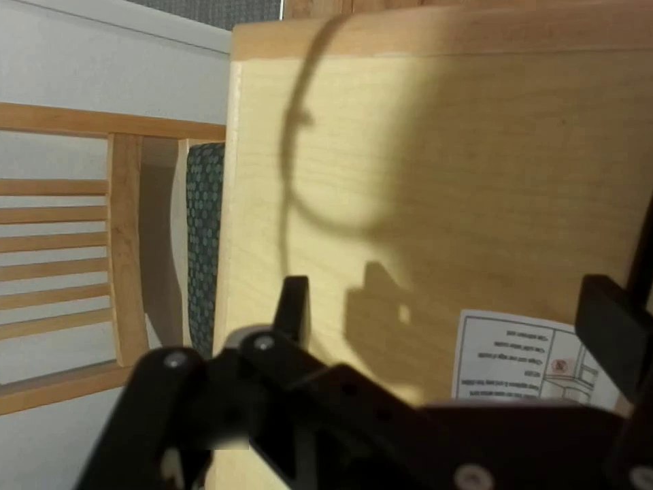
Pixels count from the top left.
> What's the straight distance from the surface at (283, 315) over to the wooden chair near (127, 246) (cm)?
82.9 cm
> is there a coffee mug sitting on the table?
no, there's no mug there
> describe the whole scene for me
a black gripper reaches in from the bottom over a light wood surface, with shadows of the arm and a cable falling across it. a white printed sheet or label with text and a small drawing is on the surface near the right side. on the left there's a wooden chair with a slatted back and a dark patterned seat against a pale wall.
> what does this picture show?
a black robot gripper over a light wooden surface with a white printed label on it and a slatted wooden chair beside it.
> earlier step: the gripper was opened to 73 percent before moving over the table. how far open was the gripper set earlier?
it was opened to 73 percent.
